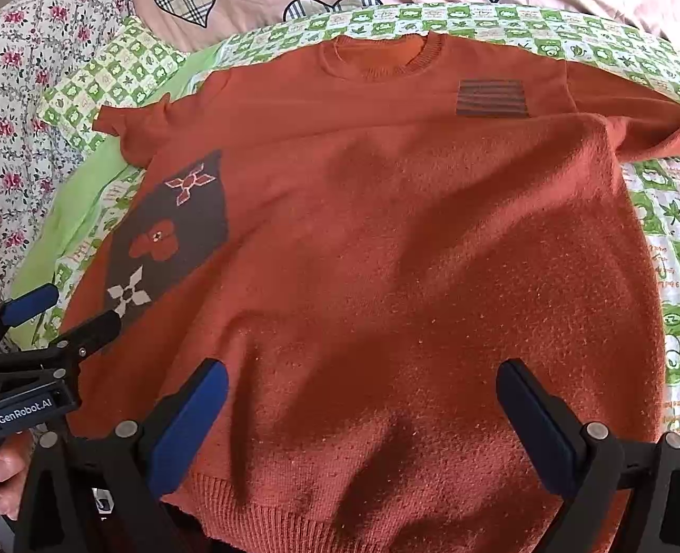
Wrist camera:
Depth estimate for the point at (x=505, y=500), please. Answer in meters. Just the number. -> 0.097
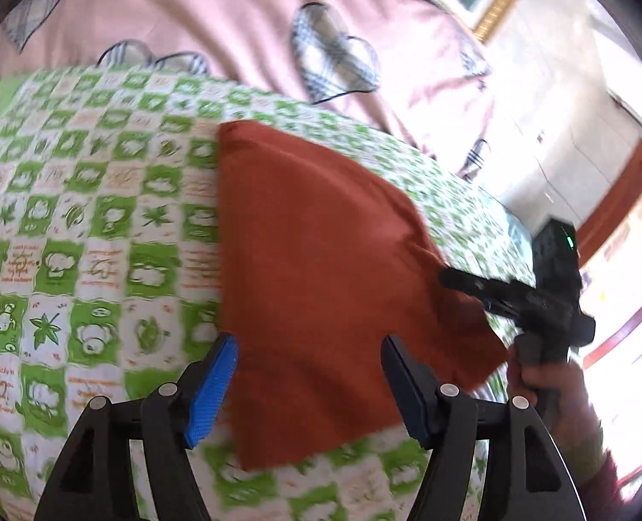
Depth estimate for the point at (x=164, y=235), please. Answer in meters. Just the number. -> 0.171
